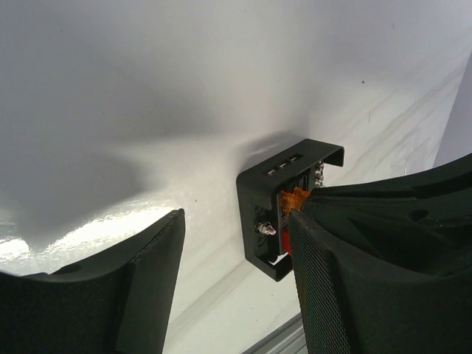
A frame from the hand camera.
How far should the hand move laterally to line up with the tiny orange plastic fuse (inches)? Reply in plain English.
Centering the tool tip on the tiny orange plastic fuse calls for a sideways translation of 1.7 inches right.

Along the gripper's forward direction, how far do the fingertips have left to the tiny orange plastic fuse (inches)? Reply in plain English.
The fingertips would draw level with the tiny orange plastic fuse after a forward move of 1.3 inches.

